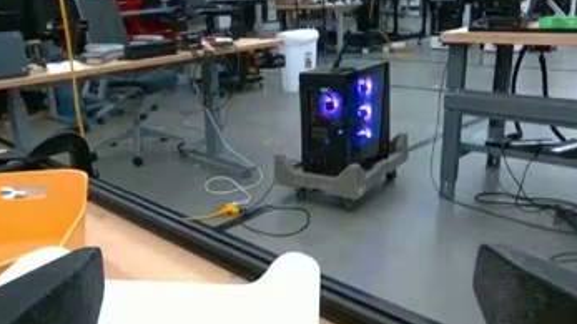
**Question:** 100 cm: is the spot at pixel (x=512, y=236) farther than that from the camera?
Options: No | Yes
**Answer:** Yes

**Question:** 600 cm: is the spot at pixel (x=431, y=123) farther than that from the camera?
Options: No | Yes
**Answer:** No

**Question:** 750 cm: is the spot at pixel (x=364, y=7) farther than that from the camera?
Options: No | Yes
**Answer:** No

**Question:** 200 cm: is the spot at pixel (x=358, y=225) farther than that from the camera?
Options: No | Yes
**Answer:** Yes

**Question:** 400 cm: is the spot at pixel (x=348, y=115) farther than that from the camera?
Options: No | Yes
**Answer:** No

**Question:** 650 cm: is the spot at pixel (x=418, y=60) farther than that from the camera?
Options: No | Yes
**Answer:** No

